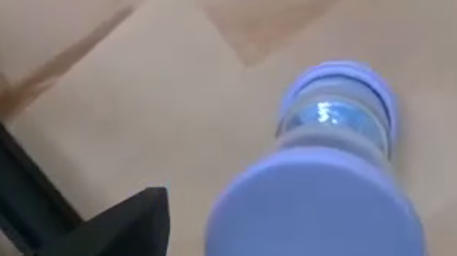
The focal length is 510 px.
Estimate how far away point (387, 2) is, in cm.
17.6
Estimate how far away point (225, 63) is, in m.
0.194
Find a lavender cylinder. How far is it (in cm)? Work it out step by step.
Location: (320, 224)
Edges: (205, 233), (405, 193)
Size in pixels = sqrt((405 - 205)^2 + (233 - 193)^2) = 204 px
Actual size: about 4.0 cm
Depth = focal length * actual size / size in pixels = 510 * 4.0 / 204 = 10.0 cm
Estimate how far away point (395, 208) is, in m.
0.093
